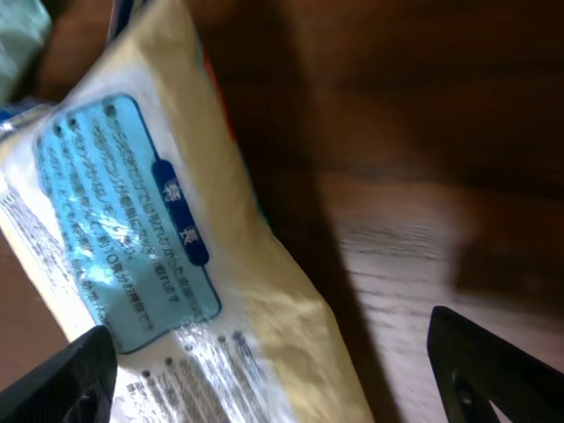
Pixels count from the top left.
Less than 200 mm between the lens and pixel (335, 32)? Yes.
Identify whichever of pixel (27, 53) and pixel (461, 288) lies farther from the camera. Pixel (27, 53).
Is pixel (161, 94) in front of pixel (363, 281), as seen from the camera? Yes.
Determine whether pixel (189, 42) is positioned at a distance of less than 60 mm from the camera. No.
What is the true 3D distance from pixel (27, 53) to pixel (161, 94)? Approx. 106 mm.
Depth to pixel (5, 156), please. Approx. 101 mm.
